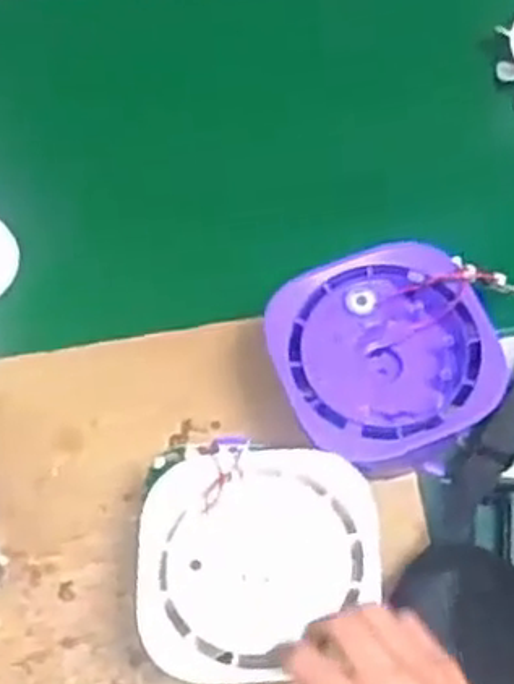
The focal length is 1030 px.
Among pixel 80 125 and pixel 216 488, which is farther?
pixel 80 125

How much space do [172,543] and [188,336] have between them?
0.193m

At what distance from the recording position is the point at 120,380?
0.764m

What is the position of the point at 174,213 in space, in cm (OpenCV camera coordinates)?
(-8.0, -12.6, 106.0)

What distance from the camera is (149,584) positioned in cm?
60.6

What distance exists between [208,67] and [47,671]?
1.903 feet

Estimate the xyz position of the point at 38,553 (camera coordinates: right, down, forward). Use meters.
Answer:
(-0.152, 0.149, 0.732)

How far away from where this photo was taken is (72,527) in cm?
74.1

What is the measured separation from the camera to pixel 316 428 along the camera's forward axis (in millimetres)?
650

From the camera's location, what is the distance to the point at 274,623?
594 mm

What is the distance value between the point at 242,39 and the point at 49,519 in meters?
0.495

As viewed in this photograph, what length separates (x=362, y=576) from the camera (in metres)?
0.597

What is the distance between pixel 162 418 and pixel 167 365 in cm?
3.9

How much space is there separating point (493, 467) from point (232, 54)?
0.502m

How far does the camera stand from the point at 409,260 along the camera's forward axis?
2.282ft

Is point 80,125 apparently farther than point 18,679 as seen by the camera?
Yes

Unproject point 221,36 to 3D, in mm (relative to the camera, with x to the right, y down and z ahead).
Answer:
(-30, -279, 993)

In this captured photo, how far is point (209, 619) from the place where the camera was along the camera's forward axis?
59.6 cm

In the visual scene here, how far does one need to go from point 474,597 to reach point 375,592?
74 millimetres

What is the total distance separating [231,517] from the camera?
622 mm

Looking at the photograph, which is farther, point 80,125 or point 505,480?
point 80,125
